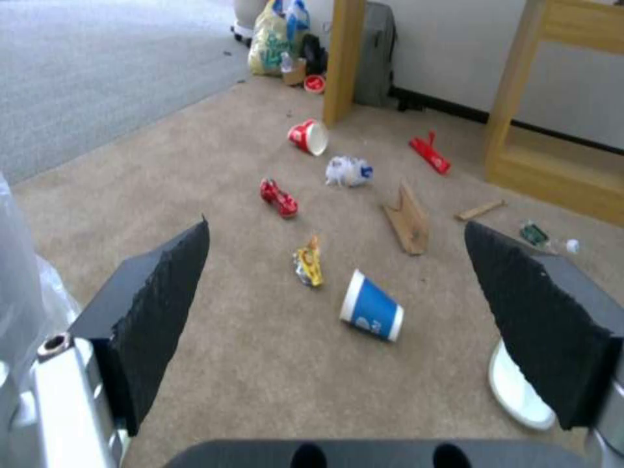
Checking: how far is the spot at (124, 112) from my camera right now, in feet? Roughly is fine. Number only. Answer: 4
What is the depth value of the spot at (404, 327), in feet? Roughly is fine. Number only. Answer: 2
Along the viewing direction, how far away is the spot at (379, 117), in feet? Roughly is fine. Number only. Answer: 5
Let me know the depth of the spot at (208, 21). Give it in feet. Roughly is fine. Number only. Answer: 9
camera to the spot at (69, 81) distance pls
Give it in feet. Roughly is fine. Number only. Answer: 5
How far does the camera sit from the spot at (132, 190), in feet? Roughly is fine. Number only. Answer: 3
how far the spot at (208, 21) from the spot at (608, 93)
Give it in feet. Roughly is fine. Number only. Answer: 9
